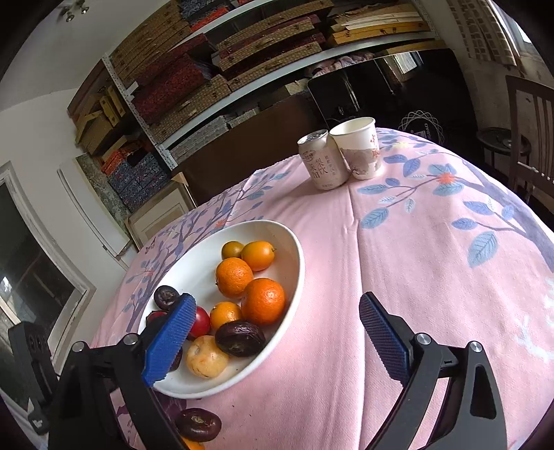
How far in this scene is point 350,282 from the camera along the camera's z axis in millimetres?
191

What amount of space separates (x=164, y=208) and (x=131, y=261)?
0.540m

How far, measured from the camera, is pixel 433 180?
0.691 feet

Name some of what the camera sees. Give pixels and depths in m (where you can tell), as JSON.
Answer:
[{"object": "white oval plate", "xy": [294, 277]}, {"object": "wooden chair", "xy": [515, 127]}, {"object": "paper cup", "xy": [358, 152], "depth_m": 0.275}, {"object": "drink can", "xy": [321, 159], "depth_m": 0.307}]

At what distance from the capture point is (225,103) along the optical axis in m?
0.954

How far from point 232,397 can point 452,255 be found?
23.6 cm

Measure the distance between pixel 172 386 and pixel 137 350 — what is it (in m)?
0.156

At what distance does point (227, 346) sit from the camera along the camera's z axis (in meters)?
0.159

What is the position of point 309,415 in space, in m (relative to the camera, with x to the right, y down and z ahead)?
(0.023, 0.132, 0.114)

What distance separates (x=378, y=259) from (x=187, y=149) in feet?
4.160

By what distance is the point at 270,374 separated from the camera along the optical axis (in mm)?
158

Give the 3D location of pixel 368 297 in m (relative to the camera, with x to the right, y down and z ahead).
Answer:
(0.046, 0.032, 0.100)

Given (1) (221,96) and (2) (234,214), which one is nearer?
(2) (234,214)

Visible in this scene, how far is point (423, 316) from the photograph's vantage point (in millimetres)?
125

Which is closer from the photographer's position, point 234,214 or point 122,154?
point 234,214

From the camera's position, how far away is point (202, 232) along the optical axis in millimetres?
475

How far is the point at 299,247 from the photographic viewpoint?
214mm

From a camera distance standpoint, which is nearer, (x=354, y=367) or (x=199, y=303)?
(x=354, y=367)
